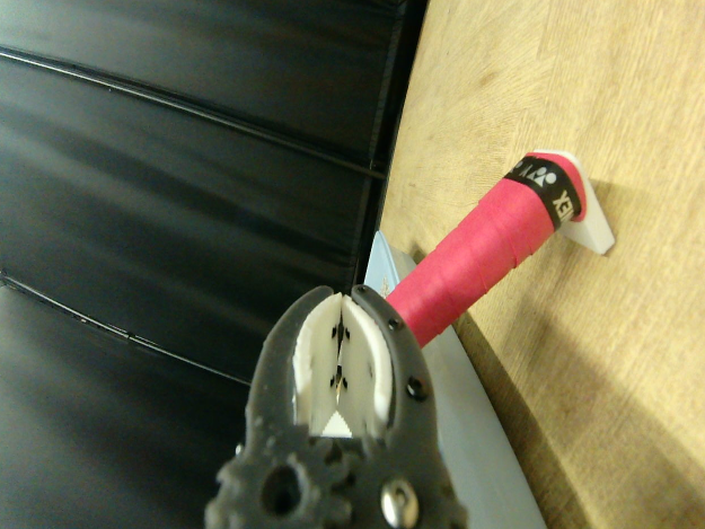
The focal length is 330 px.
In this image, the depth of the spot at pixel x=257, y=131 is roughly 718 millimeters.
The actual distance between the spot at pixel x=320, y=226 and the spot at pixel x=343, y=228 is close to 55 millimeters.
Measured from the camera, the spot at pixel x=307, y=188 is 762 millimeters away.
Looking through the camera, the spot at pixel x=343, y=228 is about 798 millimeters away.
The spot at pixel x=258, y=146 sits 727 millimeters from the camera.
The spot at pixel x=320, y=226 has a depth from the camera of 793 millimeters.
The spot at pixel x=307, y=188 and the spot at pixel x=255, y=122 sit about 188 millimeters from each other.
